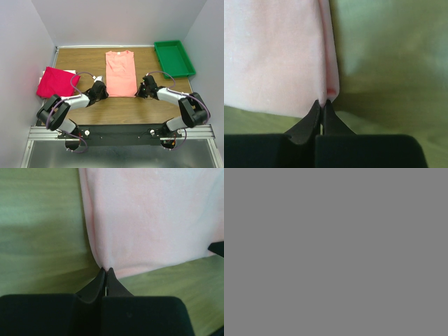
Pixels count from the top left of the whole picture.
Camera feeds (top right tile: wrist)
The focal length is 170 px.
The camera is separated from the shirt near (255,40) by 145 millimeters.
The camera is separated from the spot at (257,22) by 136 millimeters.
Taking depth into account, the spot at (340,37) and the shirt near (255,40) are 76 millimeters apart.
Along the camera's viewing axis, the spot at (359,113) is 144 millimeters out.
